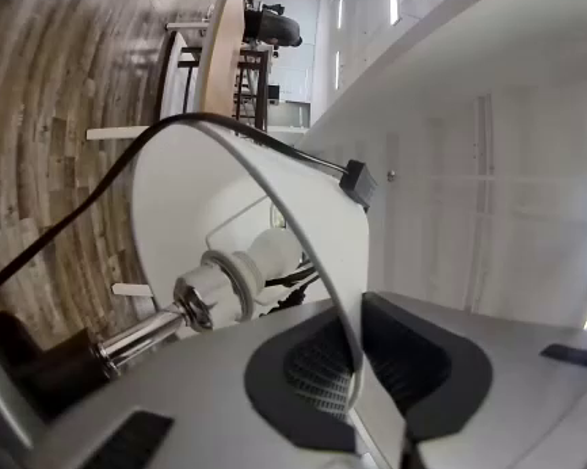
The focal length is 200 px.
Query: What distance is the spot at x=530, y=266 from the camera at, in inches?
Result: Around 48.9 inches
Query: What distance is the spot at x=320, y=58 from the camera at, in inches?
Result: Around 211.2 inches
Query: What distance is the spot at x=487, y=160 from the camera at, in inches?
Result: Around 61.3 inches
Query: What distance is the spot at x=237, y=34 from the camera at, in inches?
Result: Around 43.7 inches
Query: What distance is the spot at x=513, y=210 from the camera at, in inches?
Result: Around 53.9 inches
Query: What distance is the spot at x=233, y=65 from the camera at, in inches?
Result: Around 50.1 inches
